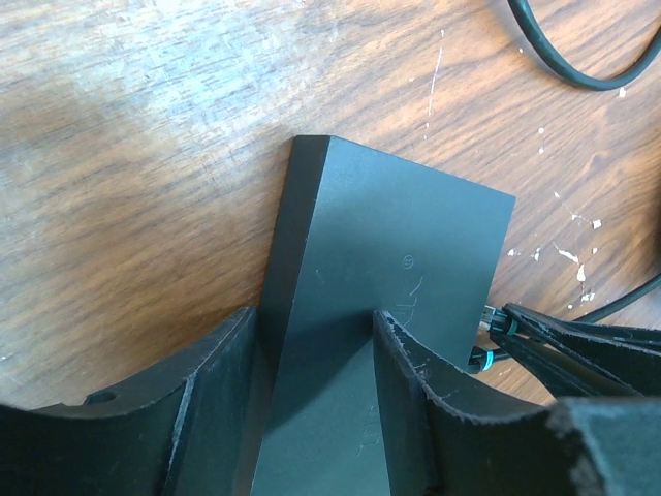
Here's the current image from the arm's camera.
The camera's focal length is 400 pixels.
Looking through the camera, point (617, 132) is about 25.5 cm away.
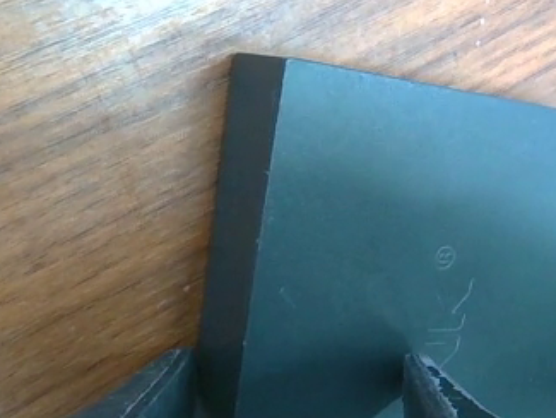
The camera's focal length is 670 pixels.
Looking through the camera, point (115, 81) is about 13.2 cm away.
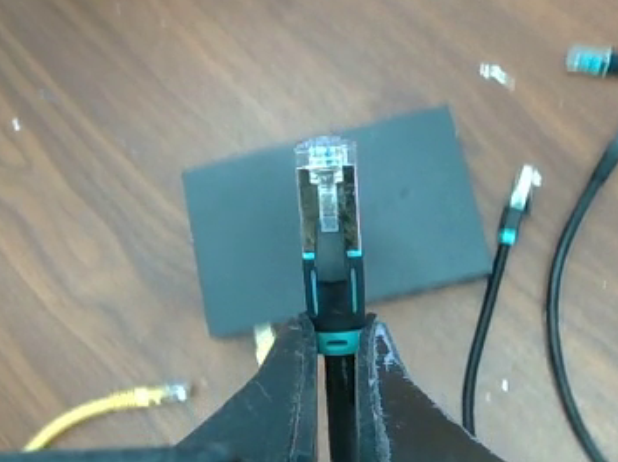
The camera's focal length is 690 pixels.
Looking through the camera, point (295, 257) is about 38.2 cm away.
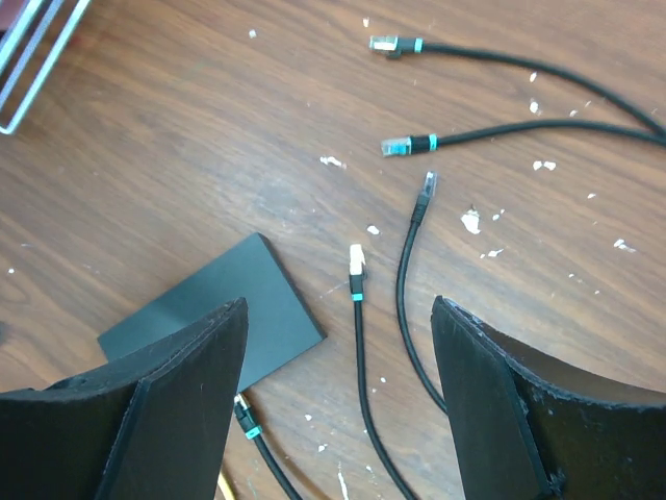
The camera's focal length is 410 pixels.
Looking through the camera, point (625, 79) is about 33.0 cm away.
